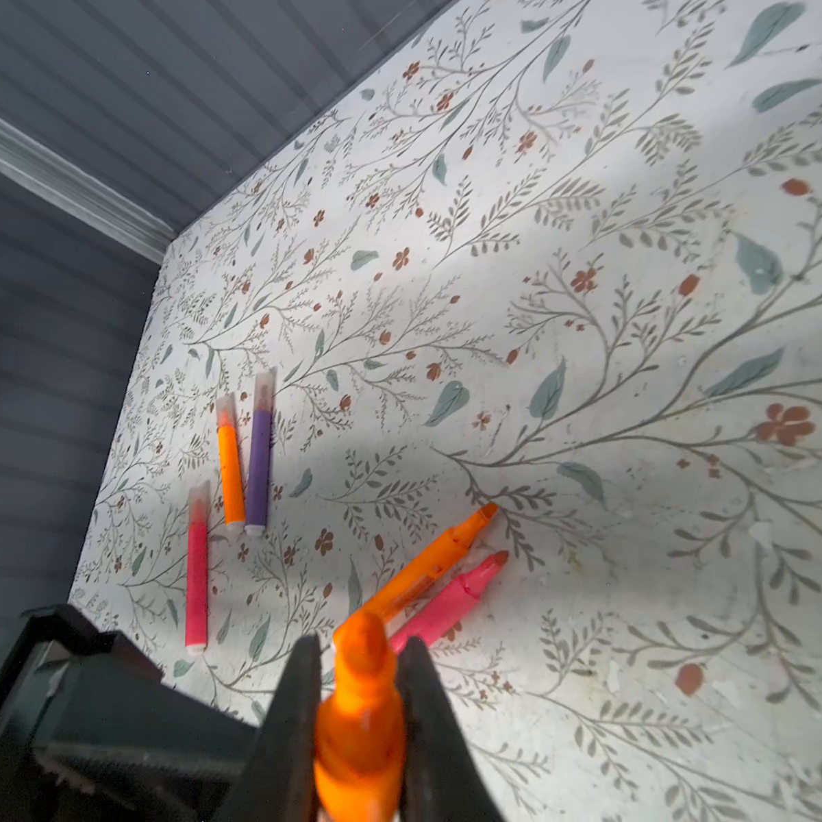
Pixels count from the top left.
Seen from in front of a backlit sign showing this photo, does the pink-red pen at column 452, row 603 appear to the left or right of the translucent pink pen cap at column 224, row 403?
A: right
B: left
A
If this photo were flipped top-to-bottom, would the pink-red pen at column 452, row 603 be to the left or right of the purple pen at column 265, row 383?
A: right
B: left
A
To get the pink-red pen at column 452, row 603 sharp after focusing on the translucent pink pen cap at column 224, row 403, would the focus have to move farther out?
A: yes
B: no
B
Using a heat-style depth colormap where near is light and far is dark, would the pink-red pen at column 452, row 603 or the translucent pink pen cap at column 224, row 403 be the lighter patch? Select the pink-red pen at column 452, row 603 or the translucent pink pen cap at column 224, row 403.
A: the translucent pink pen cap
B: the pink-red pen
B
If a tool sits on the right side of the purple pen at column 265, row 383 in the camera's view and pushes it sideways, will the purple pen at column 265, row 383 move away from the gripper?
A: yes
B: no
A
When a scanner sweeps this picture from top to bottom, does it reach the pink-red pen at column 452, row 603 earlier than the purple pen at column 265, row 383?
A: yes
B: no
B
